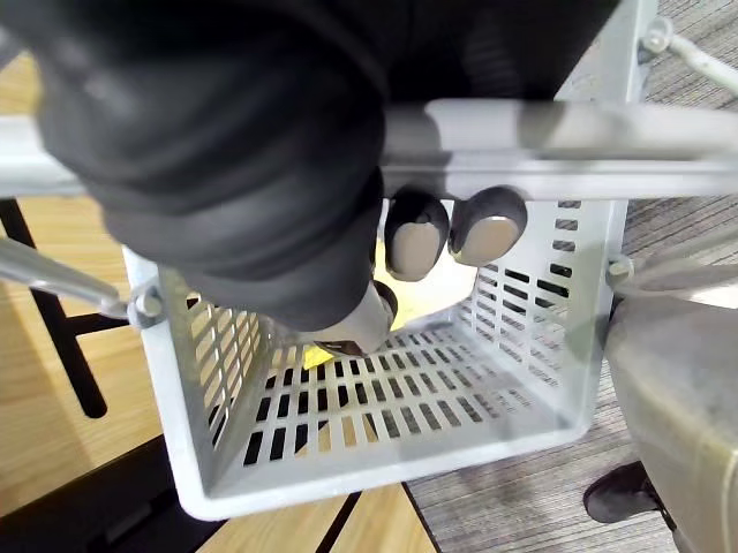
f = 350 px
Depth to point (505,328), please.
339 mm
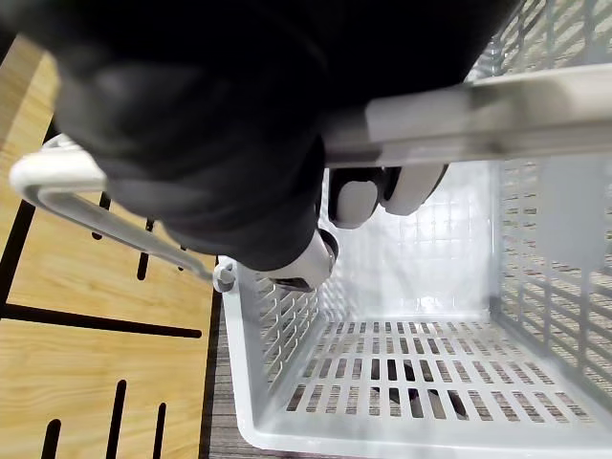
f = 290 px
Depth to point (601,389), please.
198 mm
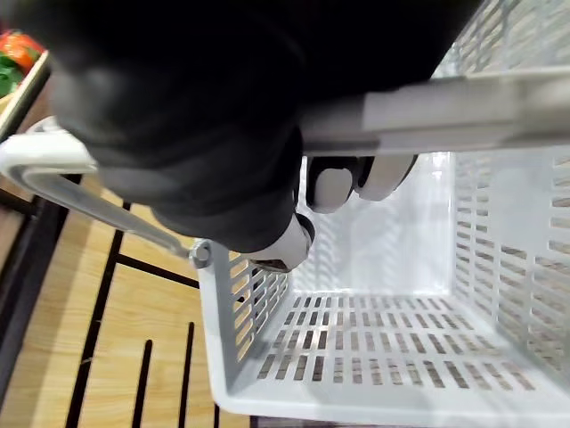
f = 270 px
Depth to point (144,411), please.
424 mm
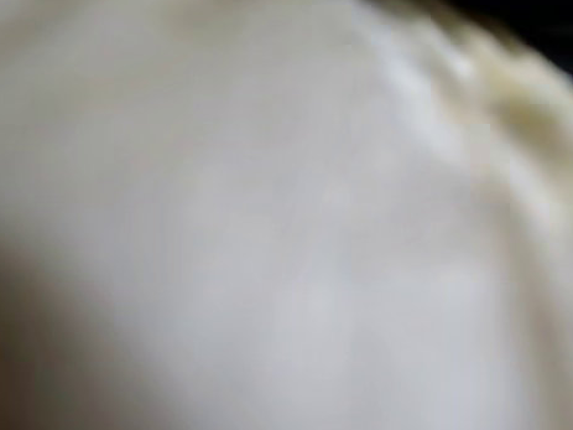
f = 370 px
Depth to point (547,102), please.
71 mm
